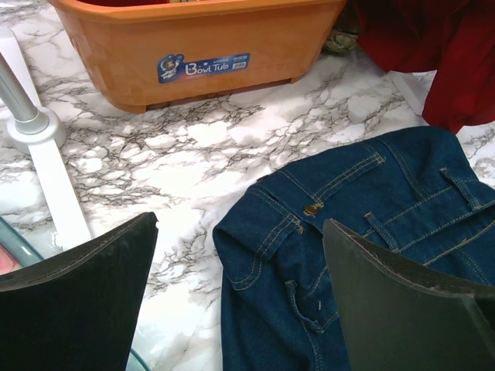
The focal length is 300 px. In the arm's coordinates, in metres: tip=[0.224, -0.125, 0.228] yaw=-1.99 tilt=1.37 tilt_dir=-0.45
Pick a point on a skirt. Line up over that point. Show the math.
Skirt: at (348, 185)
Spot straight below the gripper: (215, 296)
Error right in the picture ~ 0.166 m
Error up in the picture ~ 0.139 m
Picture right, in the arm's axes = (cos(yaw), sin(yaw)) = (cos(-1.99), sin(-1.99)) = (-0.407, -0.913)
Picture up, in the arm's axes = (-sin(yaw), cos(yaw)) = (0.913, -0.407)
Move = error right * picture right + error up * picture up = 0.166 * (-0.407, -0.913) + 0.139 * (0.913, -0.407) = (0.059, -0.208) m
Goal = tip + move = (0.224, -0.125) + (0.059, -0.208) = (0.283, -0.333) m
Length of the move = sqrt(0.059**2 + (-0.208)**2) = 0.216 m
Lined up before moving (within 0.02 m)? 0.216 >= 0.02, so no
